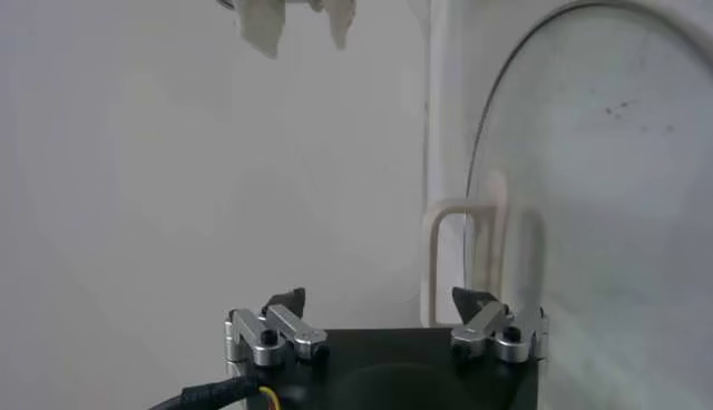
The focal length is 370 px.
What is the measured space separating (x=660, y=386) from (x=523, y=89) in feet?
0.606

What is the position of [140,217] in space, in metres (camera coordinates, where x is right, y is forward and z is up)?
(-0.389, 0.645, -0.017)

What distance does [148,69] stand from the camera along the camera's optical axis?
60.0 cm

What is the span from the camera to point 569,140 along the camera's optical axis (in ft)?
0.642

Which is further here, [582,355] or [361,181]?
[361,181]

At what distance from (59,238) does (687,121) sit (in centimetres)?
84.4

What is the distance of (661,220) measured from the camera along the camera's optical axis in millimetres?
138

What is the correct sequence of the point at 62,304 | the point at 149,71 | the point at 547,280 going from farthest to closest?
the point at 62,304 → the point at 149,71 → the point at 547,280

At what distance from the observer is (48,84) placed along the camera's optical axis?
606 millimetres

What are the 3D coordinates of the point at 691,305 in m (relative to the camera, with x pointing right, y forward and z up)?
(0.115, 0.126, -0.034)

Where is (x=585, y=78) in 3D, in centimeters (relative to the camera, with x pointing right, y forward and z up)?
(11.4, 18.3, 6.5)

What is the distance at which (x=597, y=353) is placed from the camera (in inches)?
6.85

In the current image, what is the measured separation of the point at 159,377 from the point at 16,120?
0.520m

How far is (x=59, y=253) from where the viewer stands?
0.657 m

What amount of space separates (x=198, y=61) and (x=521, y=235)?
573 millimetres

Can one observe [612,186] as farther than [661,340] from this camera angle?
Yes

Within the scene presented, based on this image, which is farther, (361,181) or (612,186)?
(361,181)

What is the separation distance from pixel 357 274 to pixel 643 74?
0.551 meters

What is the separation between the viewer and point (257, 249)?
65.1cm

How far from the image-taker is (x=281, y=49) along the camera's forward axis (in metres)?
0.593

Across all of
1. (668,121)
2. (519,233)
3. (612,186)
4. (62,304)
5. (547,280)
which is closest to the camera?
(668,121)

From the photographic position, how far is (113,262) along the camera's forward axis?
659mm

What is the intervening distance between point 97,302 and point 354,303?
478mm
